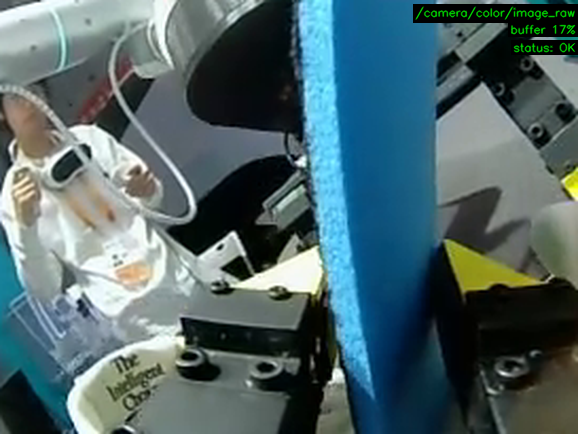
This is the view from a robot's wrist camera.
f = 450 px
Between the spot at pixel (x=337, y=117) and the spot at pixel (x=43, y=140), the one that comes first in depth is the spot at pixel (x=337, y=117).
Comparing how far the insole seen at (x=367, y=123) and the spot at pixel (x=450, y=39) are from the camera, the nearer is the insole seen at (x=367, y=123).
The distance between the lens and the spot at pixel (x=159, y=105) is 281.6cm.
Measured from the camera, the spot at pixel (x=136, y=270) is 120.1cm away.
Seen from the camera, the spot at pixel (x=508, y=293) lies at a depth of 8.3cm.
